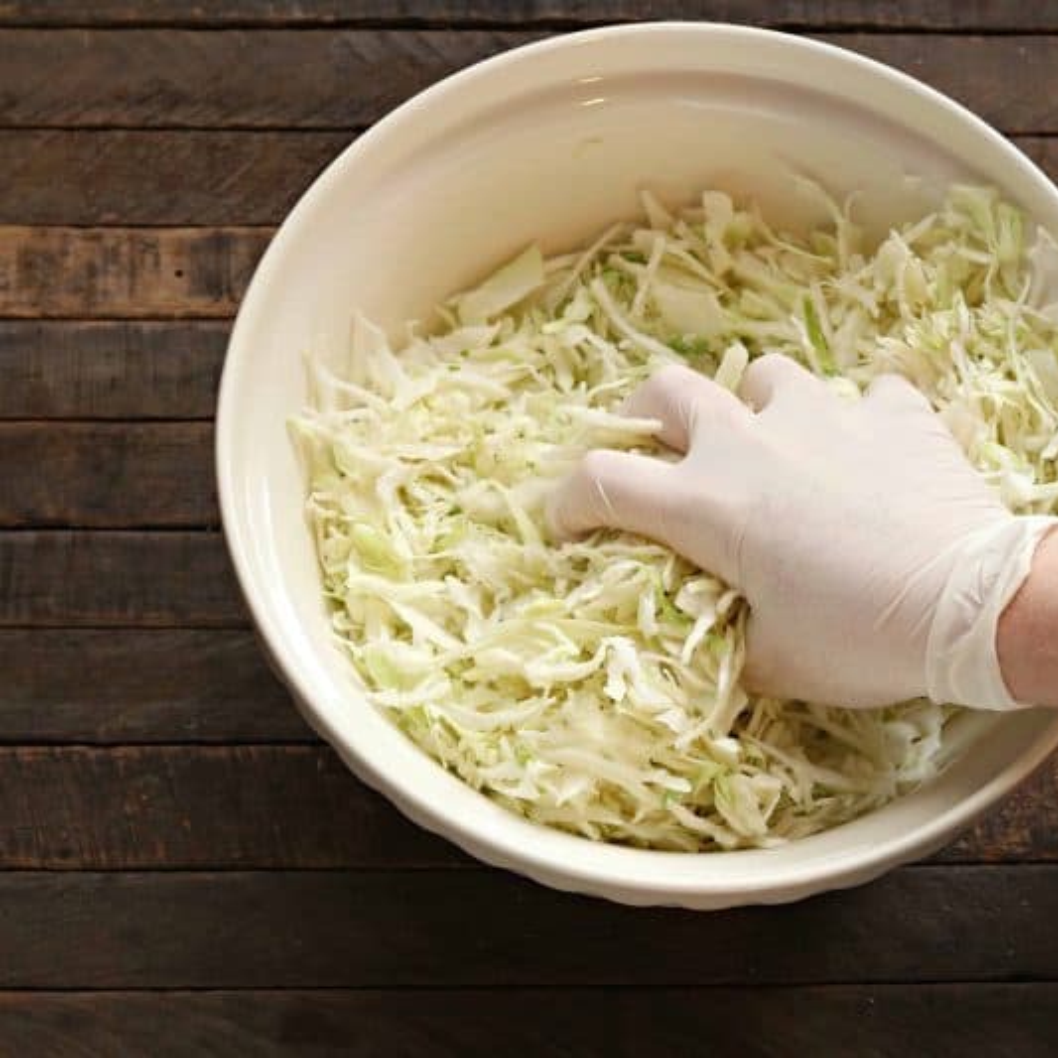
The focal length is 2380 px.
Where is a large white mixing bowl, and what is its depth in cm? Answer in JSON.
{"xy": [566, 191], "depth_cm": 80.8}
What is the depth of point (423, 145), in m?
0.768
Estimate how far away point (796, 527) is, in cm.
71.5
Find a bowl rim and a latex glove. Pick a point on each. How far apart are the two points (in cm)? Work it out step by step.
Bowl rim: pixel (532, 840), depth ≈ 70.4 cm
Latex glove: pixel (822, 530), depth ≈ 71.4 cm
Offset across the image ≈ 12.6 cm
Depth offset = 71.4 − 70.4 = 1.0 cm
Straight-line distance = √(offset across the image² + depth offset²) = √(12.6² + 1.0²) = 12.6 cm
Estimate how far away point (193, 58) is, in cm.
91.1
